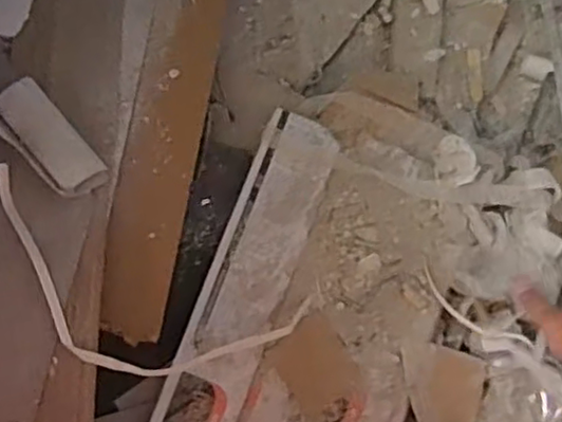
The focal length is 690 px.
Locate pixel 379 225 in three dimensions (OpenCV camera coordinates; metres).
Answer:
(0.096, 0.015, 0.678)

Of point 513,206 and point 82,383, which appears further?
point 513,206

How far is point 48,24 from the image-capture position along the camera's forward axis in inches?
23.67

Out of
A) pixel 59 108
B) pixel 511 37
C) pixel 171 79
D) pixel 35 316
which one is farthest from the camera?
pixel 511 37

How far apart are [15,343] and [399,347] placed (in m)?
0.35

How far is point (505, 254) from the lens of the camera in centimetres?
68.1

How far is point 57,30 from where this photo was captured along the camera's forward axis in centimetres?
60.2

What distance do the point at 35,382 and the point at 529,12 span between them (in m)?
0.66

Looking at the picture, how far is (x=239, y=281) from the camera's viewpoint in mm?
639

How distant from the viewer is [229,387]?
627mm

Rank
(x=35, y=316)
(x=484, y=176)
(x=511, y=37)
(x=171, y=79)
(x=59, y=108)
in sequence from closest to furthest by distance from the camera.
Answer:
(x=35, y=316) → (x=59, y=108) → (x=171, y=79) → (x=484, y=176) → (x=511, y=37)

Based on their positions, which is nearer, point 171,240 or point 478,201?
point 171,240

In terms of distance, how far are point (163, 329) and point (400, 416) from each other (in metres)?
0.24

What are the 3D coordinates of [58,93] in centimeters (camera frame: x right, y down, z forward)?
(-19.1, -10.0, 58.5)

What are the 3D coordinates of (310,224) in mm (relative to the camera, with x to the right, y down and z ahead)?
(27, 14, 667)

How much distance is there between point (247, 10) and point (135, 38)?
0.15m

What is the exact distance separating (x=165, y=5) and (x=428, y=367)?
425 mm

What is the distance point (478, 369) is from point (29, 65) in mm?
505

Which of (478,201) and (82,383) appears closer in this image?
(82,383)

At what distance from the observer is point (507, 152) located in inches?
29.36

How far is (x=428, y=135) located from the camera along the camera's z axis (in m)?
0.71

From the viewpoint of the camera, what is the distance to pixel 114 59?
0.62 meters

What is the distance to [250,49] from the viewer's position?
0.72 meters
